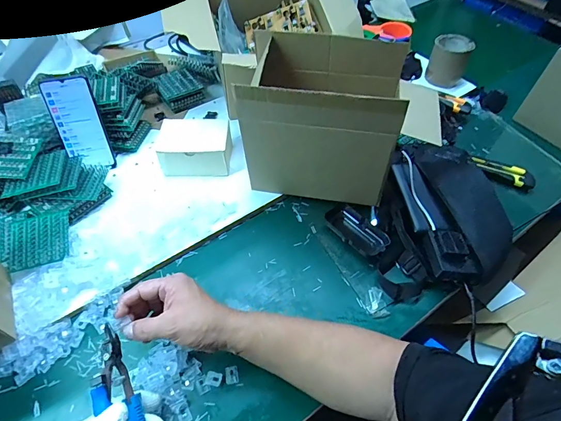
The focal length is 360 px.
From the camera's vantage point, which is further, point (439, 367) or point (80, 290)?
point (80, 290)

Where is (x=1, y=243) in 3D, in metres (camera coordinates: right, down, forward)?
(-0.420, 0.050, 0.546)

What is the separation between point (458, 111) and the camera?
2.543 ft

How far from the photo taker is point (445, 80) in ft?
2.724

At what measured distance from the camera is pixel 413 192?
24.49 inches

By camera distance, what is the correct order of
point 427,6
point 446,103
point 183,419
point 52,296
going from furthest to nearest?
point 427,6
point 446,103
point 52,296
point 183,419

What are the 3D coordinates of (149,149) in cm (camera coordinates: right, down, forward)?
(-26.0, -12.1, 71.8)

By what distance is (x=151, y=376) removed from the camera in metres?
0.462

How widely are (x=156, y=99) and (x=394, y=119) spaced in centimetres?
57.4

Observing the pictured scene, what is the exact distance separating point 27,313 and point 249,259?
31.7cm

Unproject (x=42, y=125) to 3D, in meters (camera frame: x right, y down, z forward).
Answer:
(-0.411, -0.147, 0.626)

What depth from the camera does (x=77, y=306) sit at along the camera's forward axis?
514 mm

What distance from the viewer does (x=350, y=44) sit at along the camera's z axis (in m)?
0.515

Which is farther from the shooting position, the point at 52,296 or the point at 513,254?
the point at 513,254

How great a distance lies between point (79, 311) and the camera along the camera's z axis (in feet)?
1.675

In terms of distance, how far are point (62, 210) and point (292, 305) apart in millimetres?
390

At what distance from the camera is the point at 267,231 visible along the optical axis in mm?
610

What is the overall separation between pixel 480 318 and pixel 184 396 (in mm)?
509

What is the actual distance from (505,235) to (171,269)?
0.583 m

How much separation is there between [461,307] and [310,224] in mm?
281

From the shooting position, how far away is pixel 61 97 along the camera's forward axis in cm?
60.7

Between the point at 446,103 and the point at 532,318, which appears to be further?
the point at 446,103

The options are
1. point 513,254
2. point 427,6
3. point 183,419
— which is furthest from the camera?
point 427,6
